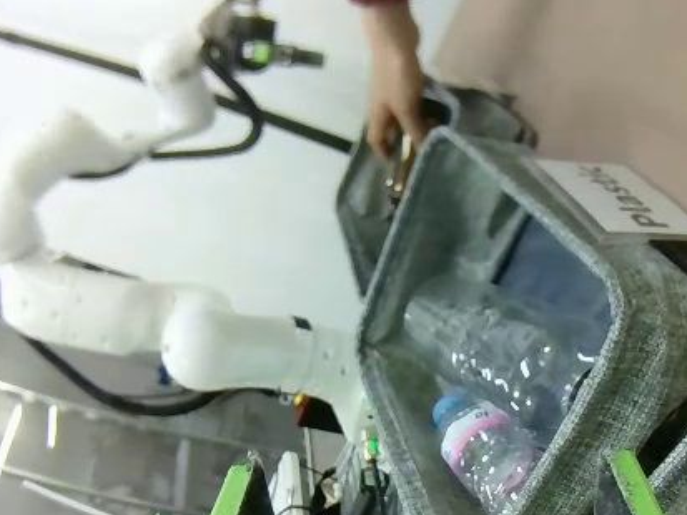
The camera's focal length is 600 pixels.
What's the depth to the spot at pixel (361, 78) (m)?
1.188 meters
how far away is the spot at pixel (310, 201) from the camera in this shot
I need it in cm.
142.2 centimeters
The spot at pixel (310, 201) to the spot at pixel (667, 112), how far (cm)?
109.6 centimeters
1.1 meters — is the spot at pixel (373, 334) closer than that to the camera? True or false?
true
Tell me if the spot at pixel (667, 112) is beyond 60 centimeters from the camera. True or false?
false
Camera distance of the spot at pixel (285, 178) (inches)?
54.2 inches
